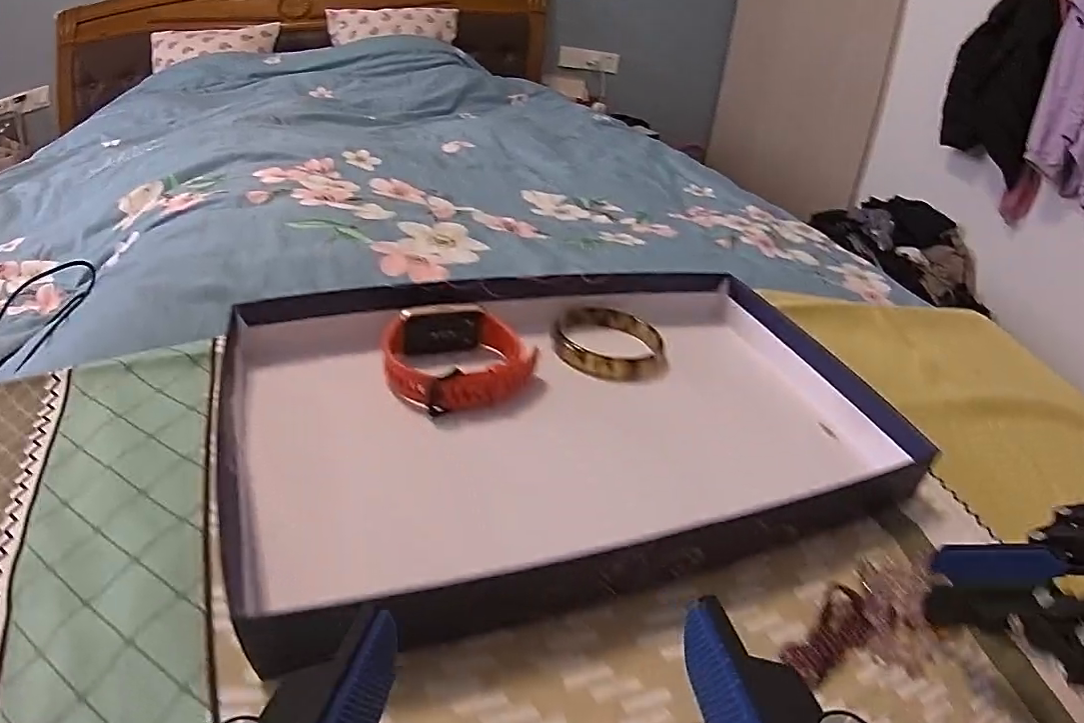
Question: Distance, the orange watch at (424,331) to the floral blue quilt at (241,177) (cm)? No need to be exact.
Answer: 55 cm.

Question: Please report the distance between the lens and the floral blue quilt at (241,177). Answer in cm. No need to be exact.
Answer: 64 cm.

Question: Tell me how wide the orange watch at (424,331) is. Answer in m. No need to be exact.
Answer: 0.07 m.

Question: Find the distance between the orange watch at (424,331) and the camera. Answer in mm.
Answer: 293 mm.

